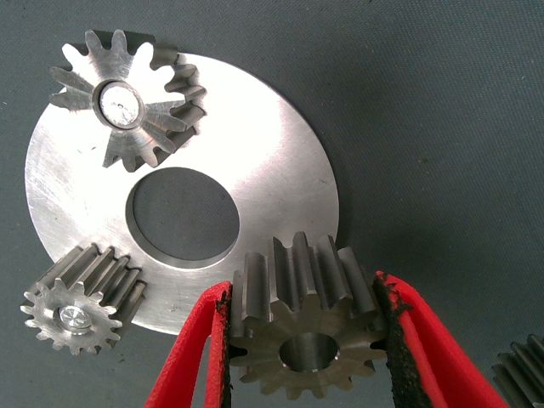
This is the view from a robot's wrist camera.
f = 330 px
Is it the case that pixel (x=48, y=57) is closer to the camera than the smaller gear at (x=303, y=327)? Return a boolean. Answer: false
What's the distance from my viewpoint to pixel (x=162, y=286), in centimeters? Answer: 15.8 cm
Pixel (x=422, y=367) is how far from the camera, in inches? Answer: 2.5 in
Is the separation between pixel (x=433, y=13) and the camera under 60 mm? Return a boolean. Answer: false
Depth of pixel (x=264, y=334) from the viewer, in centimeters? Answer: 8.0 cm
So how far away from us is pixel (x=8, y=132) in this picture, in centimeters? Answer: 13.4 cm
